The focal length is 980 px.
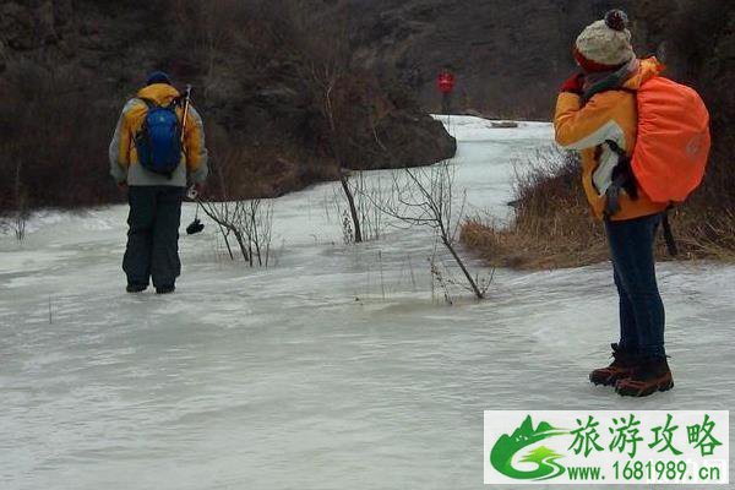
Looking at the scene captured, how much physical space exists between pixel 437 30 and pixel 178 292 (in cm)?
5681

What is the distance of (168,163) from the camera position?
7.27 m

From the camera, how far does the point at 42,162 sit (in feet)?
48.3

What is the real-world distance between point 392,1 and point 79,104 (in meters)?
50.8

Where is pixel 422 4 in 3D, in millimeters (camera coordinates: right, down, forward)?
(3534, -15604, 63562)

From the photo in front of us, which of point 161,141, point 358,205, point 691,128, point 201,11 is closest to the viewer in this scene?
point 691,128

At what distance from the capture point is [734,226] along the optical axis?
718cm

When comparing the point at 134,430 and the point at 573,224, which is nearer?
the point at 134,430

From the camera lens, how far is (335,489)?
10.3 ft

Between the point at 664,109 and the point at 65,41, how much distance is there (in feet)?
60.0

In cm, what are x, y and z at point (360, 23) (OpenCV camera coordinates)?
(-43, -1427, 6328)

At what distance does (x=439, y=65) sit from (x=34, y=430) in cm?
5680

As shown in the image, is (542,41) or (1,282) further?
(542,41)

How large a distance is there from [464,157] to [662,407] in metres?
18.2

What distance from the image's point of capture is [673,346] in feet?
16.0

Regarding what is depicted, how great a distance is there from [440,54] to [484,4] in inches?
208

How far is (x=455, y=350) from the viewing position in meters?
5.07

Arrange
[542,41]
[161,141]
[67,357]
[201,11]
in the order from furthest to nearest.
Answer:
[542,41] > [201,11] > [161,141] > [67,357]

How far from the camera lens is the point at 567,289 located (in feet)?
21.8

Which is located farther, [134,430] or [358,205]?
[358,205]

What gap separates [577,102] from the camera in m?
3.91

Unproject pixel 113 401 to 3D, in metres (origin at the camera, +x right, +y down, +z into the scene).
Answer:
(-1.14, 0.70, 4.41)

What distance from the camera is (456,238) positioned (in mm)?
10797
